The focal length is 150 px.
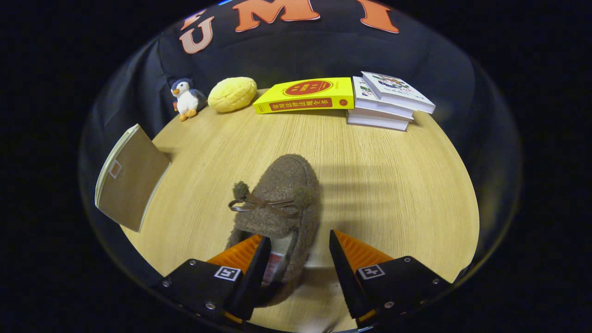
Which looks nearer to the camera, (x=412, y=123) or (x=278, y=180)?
(x=278, y=180)

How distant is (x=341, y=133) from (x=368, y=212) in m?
0.198

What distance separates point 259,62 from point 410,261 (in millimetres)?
775

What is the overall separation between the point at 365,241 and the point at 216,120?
53.8 centimetres

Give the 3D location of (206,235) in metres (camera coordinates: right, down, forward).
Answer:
(-0.160, 0.122, 0.198)

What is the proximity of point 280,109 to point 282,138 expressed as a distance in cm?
11.7

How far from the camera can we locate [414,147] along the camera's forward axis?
0.273m

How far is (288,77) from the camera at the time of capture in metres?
0.515

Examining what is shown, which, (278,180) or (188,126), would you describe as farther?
(188,126)

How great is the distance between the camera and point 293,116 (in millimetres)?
370

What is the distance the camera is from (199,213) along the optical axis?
0.225 meters

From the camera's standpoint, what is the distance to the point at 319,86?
1.164 ft

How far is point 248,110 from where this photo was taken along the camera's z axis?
16.73 inches

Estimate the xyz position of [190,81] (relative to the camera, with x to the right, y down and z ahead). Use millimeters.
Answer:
(-479, -455, 403)

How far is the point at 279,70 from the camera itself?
1.622 feet

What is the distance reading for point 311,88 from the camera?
1.158 ft

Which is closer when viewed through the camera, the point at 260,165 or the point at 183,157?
the point at 260,165

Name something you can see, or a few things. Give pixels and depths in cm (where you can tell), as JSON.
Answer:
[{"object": "yellow book", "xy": [307, 95], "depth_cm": 32.5}, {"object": "wooden table", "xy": [393, 185], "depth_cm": 23.0}, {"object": "small penguin toy", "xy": [187, 99], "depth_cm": 42.9}, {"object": "brown fuzzy shoe", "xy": [282, 198]}, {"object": "tan notebook", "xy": [130, 177]}, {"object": "yellow plush bun", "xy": [232, 93], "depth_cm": 37.3}]
